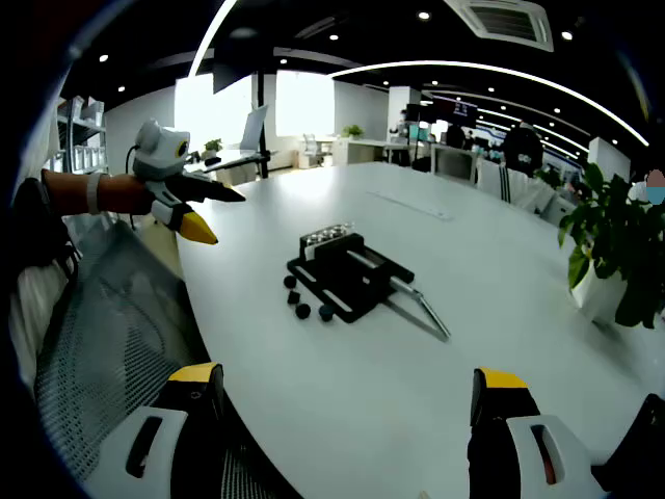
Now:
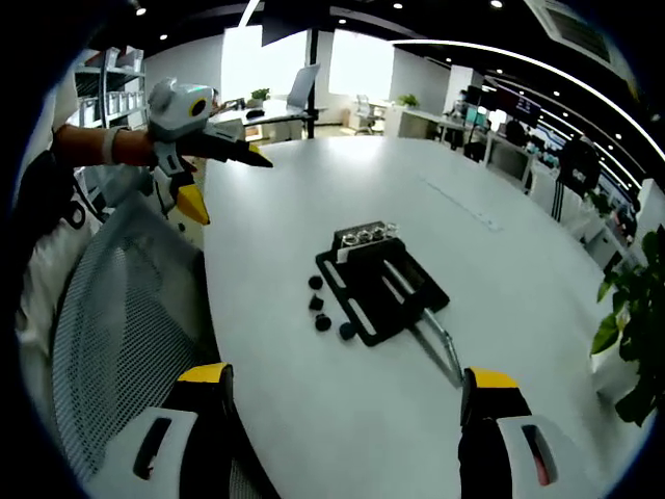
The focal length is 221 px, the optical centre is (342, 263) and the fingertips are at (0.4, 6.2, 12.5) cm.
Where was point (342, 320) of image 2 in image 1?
[319, 304]
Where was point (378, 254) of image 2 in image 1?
[341, 246]
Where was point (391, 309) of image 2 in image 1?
[362, 290]
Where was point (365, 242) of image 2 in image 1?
[327, 239]
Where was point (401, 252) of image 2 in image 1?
[361, 244]
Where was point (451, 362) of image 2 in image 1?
[429, 316]
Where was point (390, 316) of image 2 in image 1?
[362, 296]
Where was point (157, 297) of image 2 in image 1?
[145, 323]
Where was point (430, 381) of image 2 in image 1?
[413, 339]
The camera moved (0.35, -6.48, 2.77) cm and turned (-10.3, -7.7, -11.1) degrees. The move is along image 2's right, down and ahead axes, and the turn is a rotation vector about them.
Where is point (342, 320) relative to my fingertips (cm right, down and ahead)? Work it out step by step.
Same point in image 1: (319, 304)
Lens distortion: small
With the camera's turn undone = (319, 304) rotated by (10.3, 7.7, 11.1) degrees = (345, 262)
Disparity in y = 262 - 320 = -58 px
Pixels from centre = 262 - 263 = -1 px
Depth = (focal length · move down - pixels from centre · move ahead) / disparity = (221 · (-6.48) - (-1) · 2.77) / (-58) = (-1432.08 - (-2.77)) / (-58) = -1429.31 / (-58) = 24.6 cm
Right of the camera ≈ 0.0 cm
Down from the camera ≈ 6.6 cm
From the fingertips = (right, down, depth) - fingertips = (0.0, 6.6, 24.6) - (0.4, 6.2, 12.5) = (-0.4, 0.4, 12.1) cm
Between the fingers? no
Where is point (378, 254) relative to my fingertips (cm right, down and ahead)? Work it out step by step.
Same point in image 1: (341, 246)
Lens distortion: small
With the camera's turn undone = (341, 246) rotated by (10.3, 7.7, 11.1) degrees = (379, 208)
Disparity in y = 208 - 254 = -46 px
Pixels from centre = 208 - 263 = -55 px
Depth = (focal length · move down - pixels from centre · move ahead) / disparity = (221 · (-6.48) - (-55) · 2.77) / (-46) = (-1432.08 - (-152.35)) / (-46) = -1279.73 / (-46) = 27.8 cm
Right of the camera = (x - centre x) · depth / focal length = (378 - 342) · 27.8 / 221 = 4.5 cm
Down from the camera = (y - centre y) · depth / focal length = (254 - 263) · 27.8 / 221 = -1.1 cm
From the fingertips = (right, down, depth) - fingertips = (4.5, -1.1, 27.8) - (0.4, 6.2, 12.5) = (4.1, -7.3, 15.3) cm
Between the fingers? no
